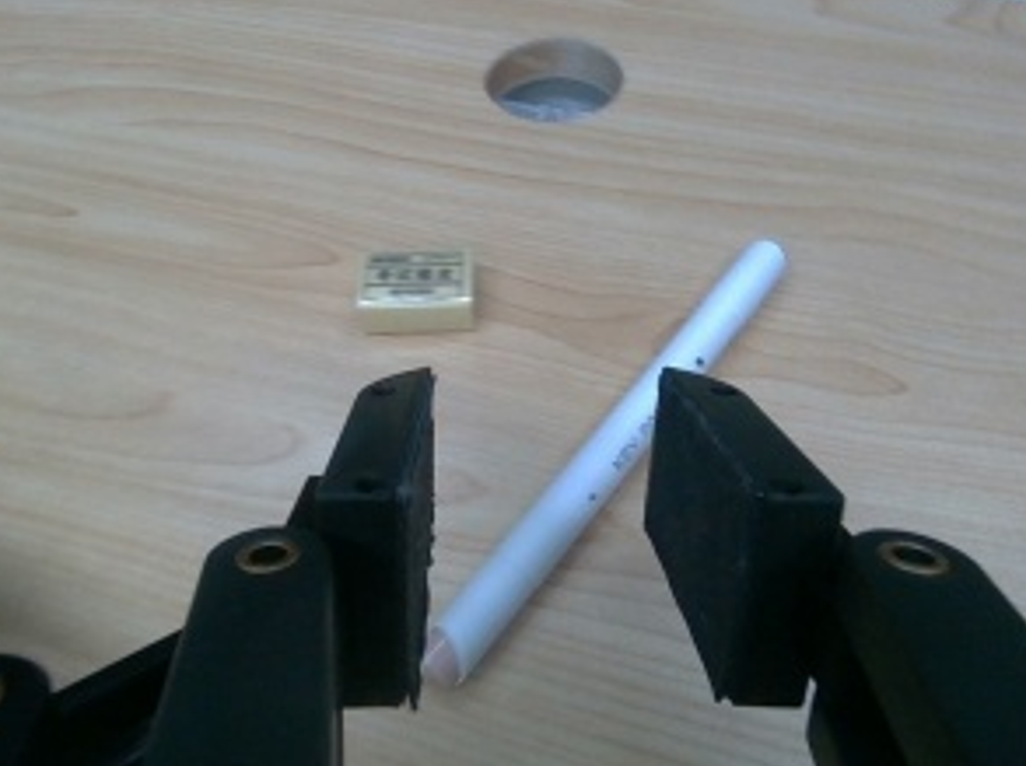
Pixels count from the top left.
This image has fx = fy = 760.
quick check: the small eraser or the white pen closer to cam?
white pen
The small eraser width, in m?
0.031
